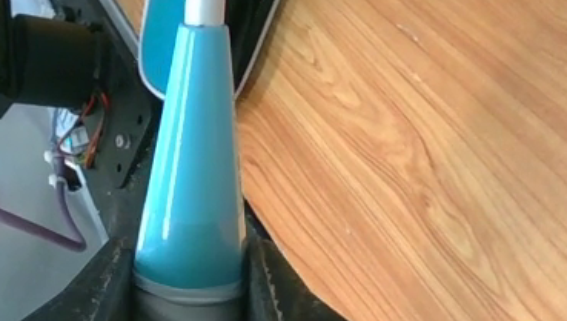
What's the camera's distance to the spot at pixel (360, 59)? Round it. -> 29 cm
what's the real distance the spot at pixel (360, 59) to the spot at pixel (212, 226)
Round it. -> 18 cm
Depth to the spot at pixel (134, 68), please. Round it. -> 43 cm
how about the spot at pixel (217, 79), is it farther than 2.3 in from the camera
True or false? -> true
